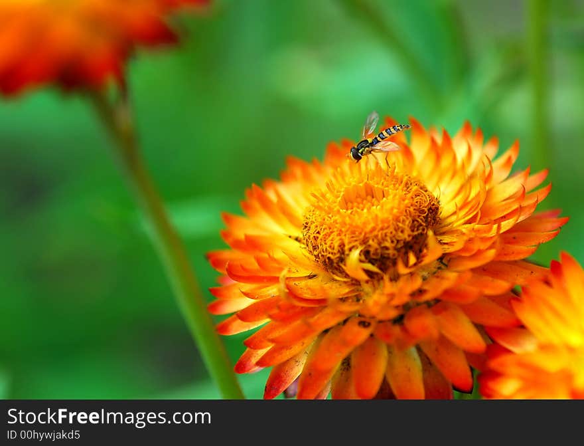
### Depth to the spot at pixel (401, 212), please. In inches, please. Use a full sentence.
In this image, the depth of the spot at pixel (401, 212) is roughly 6.3 in.

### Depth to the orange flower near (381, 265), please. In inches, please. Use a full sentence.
In this image, the depth of the orange flower near (381, 265) is roughly 6.3 in.

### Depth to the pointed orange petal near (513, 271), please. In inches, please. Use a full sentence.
In this image, the depth of the pointed orange petal near (513, 271) is roughly 6.0 in.

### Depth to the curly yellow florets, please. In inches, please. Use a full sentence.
In this image, the depth of the curly yellow florets is roughly 6.3 in.

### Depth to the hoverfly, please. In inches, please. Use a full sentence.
In this image, the depth of the hoverfly is roughly 6.7 in.

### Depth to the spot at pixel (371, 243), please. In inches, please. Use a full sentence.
In this image, the depth of the spot at pixel (371, 243) is roughly 6.2 in.

